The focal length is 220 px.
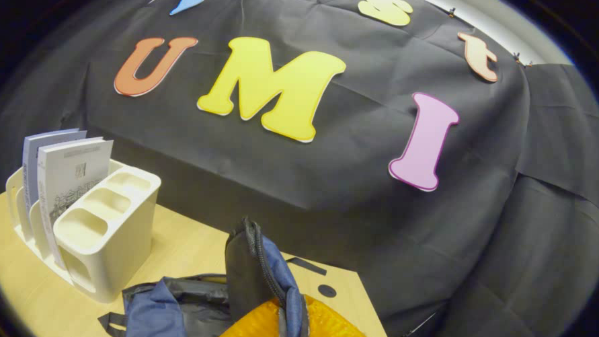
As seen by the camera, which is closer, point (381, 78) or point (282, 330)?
point (282, 330)

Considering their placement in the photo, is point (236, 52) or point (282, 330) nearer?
point (282, 330)

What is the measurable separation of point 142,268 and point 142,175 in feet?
0.732

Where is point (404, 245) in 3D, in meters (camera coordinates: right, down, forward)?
(0.322, 0.243, 0.576)

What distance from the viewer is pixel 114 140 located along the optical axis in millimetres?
567

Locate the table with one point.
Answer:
[66,317]

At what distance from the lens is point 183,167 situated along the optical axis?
0.583m

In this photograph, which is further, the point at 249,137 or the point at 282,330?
the point at 249,137

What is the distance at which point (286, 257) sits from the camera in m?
0.601

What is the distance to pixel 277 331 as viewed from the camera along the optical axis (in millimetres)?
75

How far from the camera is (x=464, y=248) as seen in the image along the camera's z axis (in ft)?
1.760

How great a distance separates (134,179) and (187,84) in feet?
1.286

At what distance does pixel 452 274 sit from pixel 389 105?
0.644 meters

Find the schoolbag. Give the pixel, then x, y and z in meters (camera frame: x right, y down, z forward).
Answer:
(154, 324), at (-0.228, 0.254, 0.198)

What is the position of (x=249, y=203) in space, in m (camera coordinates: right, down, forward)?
(-0.135, 0.105, 0.587)

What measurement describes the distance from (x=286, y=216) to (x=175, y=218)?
1.121 feet

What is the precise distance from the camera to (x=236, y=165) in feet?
1.911

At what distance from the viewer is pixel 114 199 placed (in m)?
0.301

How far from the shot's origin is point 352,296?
0.507 meters
